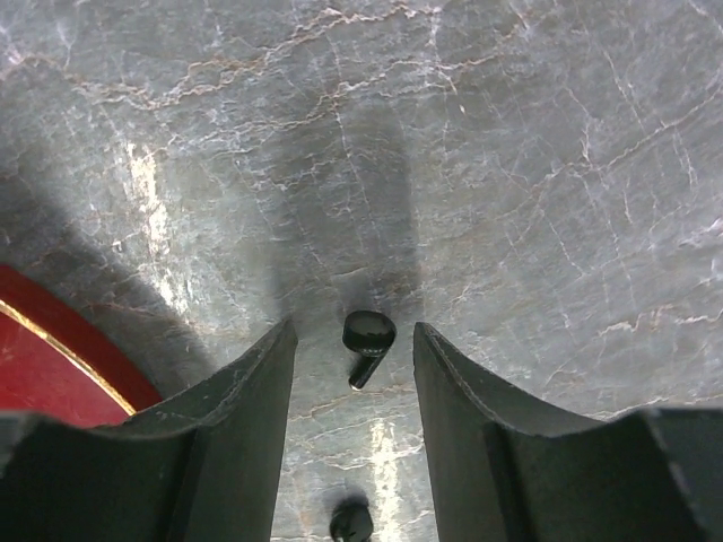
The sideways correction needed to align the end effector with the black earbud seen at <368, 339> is 0.5 cm to the right.
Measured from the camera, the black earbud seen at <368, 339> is 15.1 cm away.
